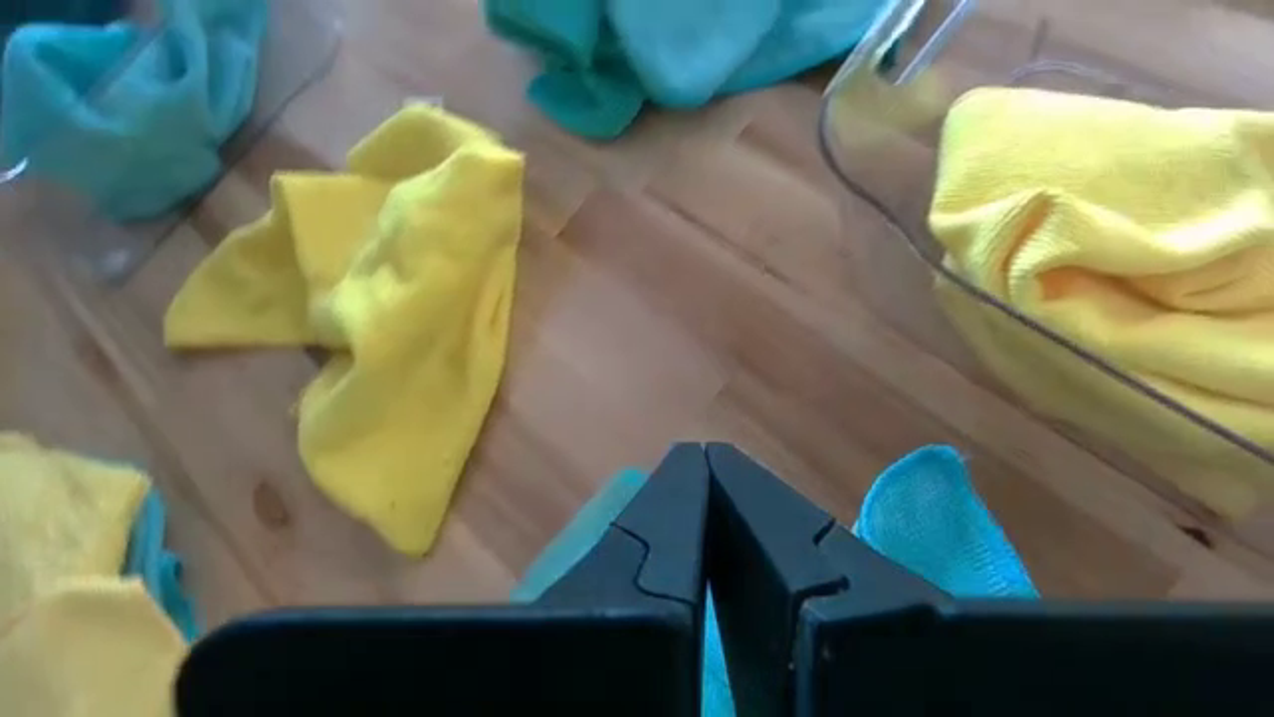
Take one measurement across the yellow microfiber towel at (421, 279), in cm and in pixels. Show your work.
Real size ≈ 15.9 cm
Edge pixels: (298, 425), (523, 161)
Apparent size = √((523 - 298)² + (425 - 161)²) = 347 px
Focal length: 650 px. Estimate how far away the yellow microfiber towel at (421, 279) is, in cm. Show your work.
Depth = focal length · real size / apparent size = 650 · 15.9 / 347 = 29.8 cm
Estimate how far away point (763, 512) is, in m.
0.078
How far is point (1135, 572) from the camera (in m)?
0.225
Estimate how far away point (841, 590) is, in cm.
6.0
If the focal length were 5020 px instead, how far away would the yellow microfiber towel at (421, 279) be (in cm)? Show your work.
Depth = focal length · real size / apparent size = 5020 · 15.9 / 347 = 230.0 cm
